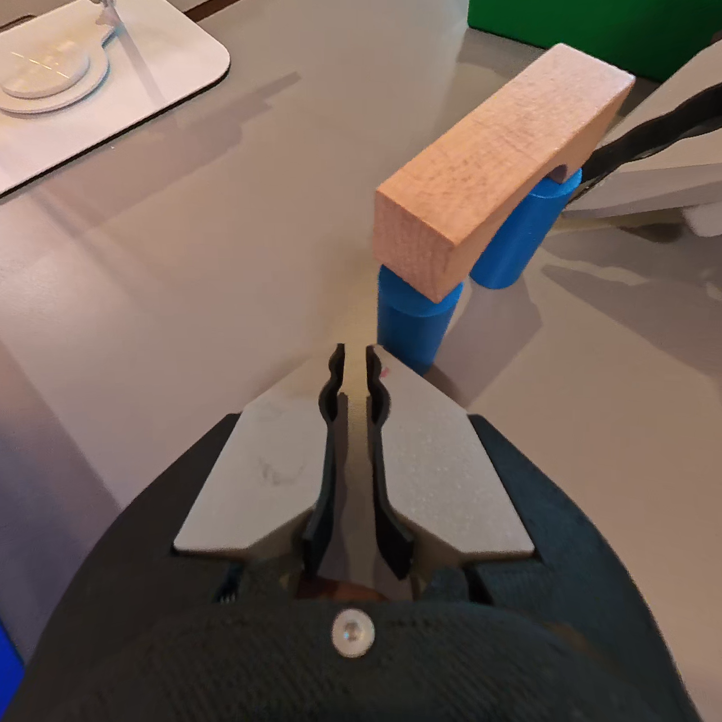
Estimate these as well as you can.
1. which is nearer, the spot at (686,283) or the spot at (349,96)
the spot at (686,283)
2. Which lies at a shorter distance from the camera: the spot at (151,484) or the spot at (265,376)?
the spot at (151,484)
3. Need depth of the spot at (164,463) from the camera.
16.2 cm
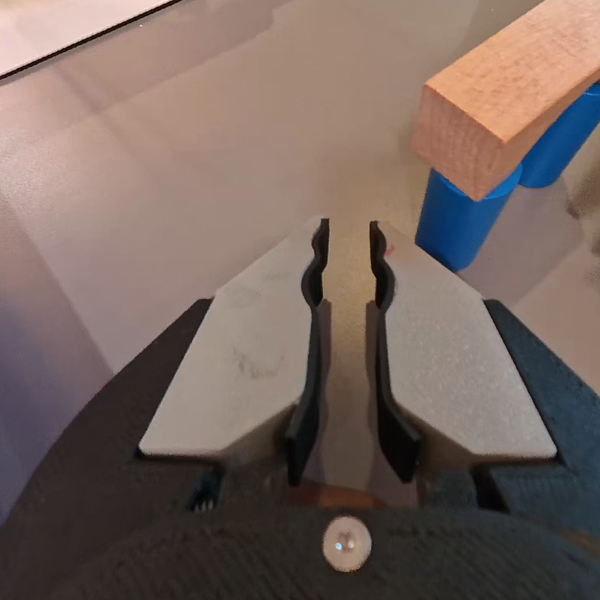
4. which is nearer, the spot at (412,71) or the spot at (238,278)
the spot at (238,278)
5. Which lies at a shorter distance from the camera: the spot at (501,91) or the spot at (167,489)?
the spot at (167,489)
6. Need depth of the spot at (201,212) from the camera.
20.8 cm
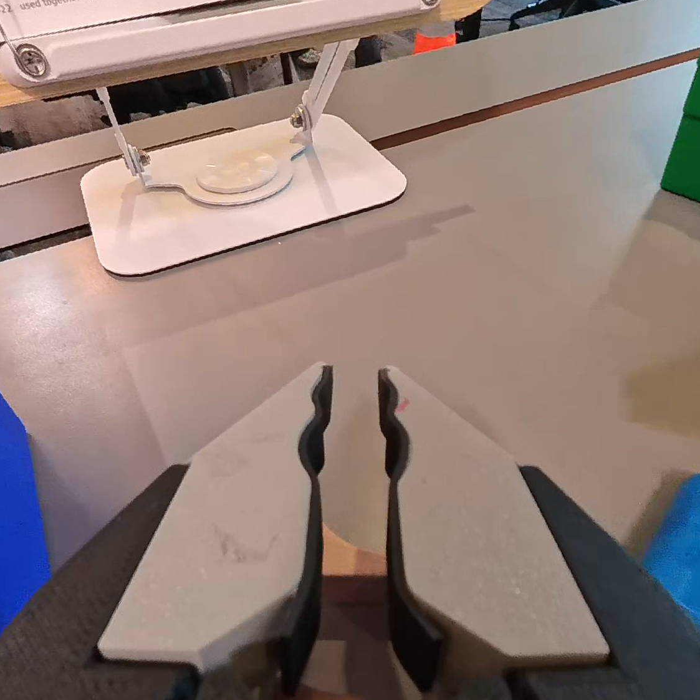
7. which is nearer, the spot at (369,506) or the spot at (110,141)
the spot at (369,506)
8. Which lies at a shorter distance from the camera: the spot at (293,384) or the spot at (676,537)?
the spot at (293,384)
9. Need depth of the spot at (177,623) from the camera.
6.3 cm
